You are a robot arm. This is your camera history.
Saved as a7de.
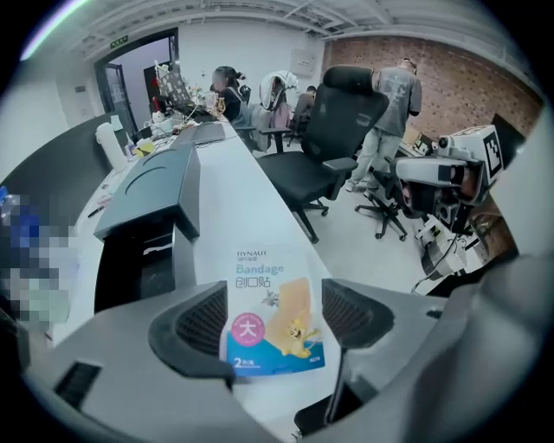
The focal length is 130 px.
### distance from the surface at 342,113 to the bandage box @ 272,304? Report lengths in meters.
About 0.986m

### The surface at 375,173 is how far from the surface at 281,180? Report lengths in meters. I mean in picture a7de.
About 1.033m

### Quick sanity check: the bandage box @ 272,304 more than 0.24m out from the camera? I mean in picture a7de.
No

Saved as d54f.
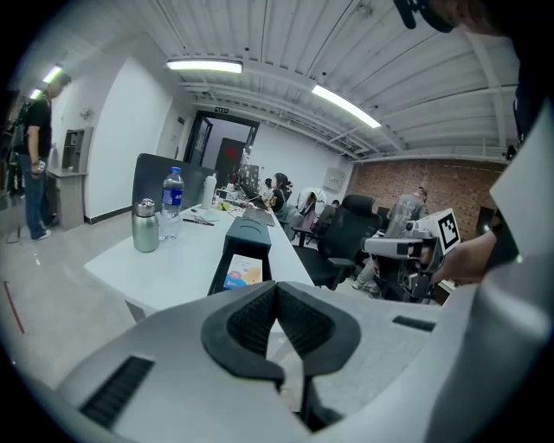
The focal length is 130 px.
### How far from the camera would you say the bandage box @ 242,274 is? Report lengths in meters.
About 0.301m

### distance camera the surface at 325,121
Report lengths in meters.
About 2.410m

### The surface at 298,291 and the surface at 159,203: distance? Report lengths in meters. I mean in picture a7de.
About 0.187m

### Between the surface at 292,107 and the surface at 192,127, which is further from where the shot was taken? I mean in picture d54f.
The surface at 192,127

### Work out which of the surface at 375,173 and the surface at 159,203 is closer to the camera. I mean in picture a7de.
The surface at 159,203

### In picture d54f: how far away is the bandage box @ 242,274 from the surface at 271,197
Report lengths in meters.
About 1.129m

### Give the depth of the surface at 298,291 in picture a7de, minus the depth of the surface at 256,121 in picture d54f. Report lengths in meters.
-3.026m

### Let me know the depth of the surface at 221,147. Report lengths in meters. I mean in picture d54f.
About 3.419m

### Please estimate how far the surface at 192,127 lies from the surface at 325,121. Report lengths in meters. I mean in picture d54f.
About 3.480m

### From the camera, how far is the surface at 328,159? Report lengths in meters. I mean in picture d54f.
About 3.696m

